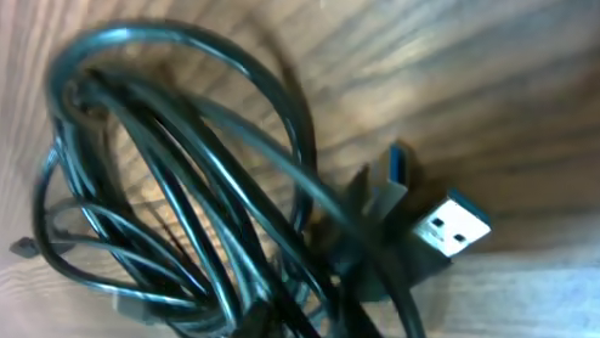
Please compare the point at (x=346, y=125) and the point at (x=29, y=170) and say which is nearer to the camera. -> point at (x=346, y=125)
What's the camera depth reading for the point at (x=358, y=75)? Answer in inches. Digits only. -> 3
Range to the point at (x=386, y=150)? Answer in inches. Digits only. -> 3
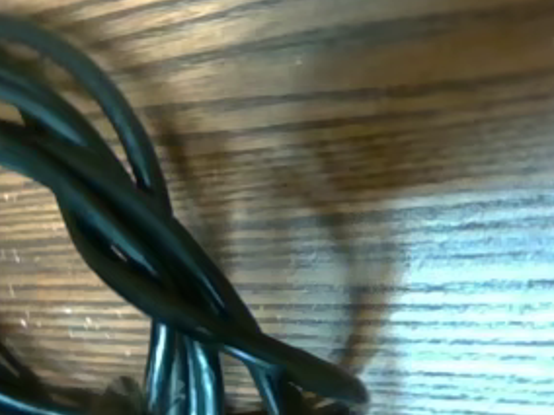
Please compare the point at (x=86, y=338) and the point at (x=283, y=24) and say which is nearer to the camera. -> point at (x=283, y=24)
What's the camera depth reading for the point at (x=309, y=133)? Answer in inches. Digits only. -> 5
Range to the point at (x=110, y=242)? Answer in inches. Digits only. -> 5
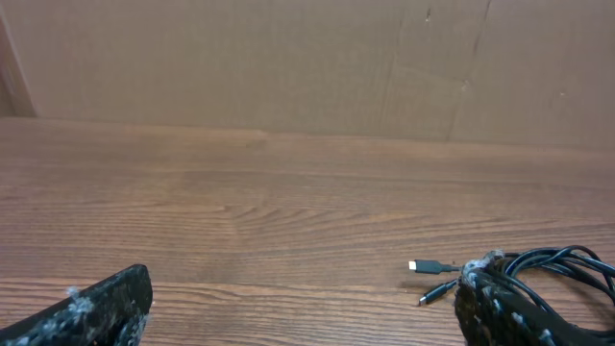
Please compare the point at (x=516, y=303) and the point at (x=34, y=269) and say which is nearer to the camera. -> point at (x=516, y=303)
What's the camera depth reading for the point at (x=418, y=210)? Answer in inches. Digits only. -> 17
Range to the point at (x=454, y=252)? Answer in inches. Digits only. -> 14
